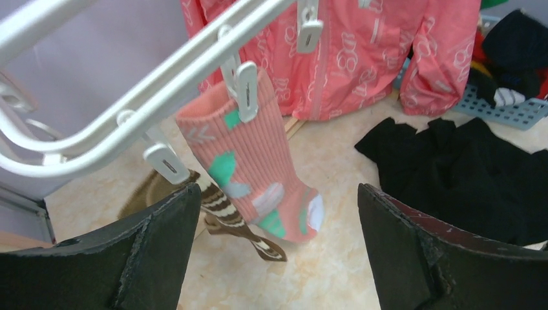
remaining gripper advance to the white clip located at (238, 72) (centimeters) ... 8.1
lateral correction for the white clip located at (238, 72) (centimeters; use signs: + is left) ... 2.7
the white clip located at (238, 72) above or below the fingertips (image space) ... above
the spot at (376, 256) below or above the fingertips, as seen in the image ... below
